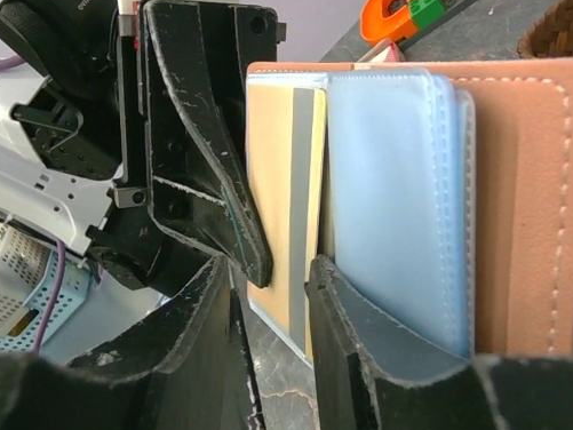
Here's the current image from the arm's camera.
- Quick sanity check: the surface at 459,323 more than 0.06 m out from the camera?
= yes
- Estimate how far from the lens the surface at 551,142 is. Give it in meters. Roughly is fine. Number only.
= 0.10
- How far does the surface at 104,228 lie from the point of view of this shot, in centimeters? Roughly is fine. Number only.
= 49
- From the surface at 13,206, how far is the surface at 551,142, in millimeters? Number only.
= 483
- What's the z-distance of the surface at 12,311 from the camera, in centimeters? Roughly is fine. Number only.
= 80
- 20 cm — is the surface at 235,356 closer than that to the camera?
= no
